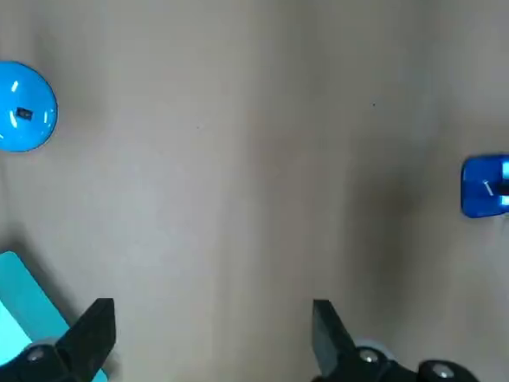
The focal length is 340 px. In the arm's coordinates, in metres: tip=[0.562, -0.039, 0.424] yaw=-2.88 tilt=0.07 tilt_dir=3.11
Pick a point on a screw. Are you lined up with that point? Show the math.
Screw: at (442, 370)
Where the gripper would land: (216, 188)
Error right in the image ≈ 0.061 m
Error up in the image ≈ 0.014 m, ignoring height (the point only appears below the landing spot because of the viewpoint)
Image right, in the arm's axes = (cos(yaw), sin(yaw)) = (cos(-2.88), sin(-2.88)) = (-0.966, -0.259)
Image up, in the arm's axes = (-sin(yaw), cos(yaw)) = (0.259, -0.966)
Move = error right · image right + error up · image up = 0.061 · (-0.966, -0.259) + 0.014 · (0.259, -0.966) = (-0.055, -0.029) m
Target = tip + move = (0.562, -0.039) + (-0.055, -0.029) = (0.507, -0.068) m
Length of the move = √((-0.055)² + (-0.029)²) = 0.062 m
Lined up (within 0.02 m)? 0.062 ≥ 0.02, so no
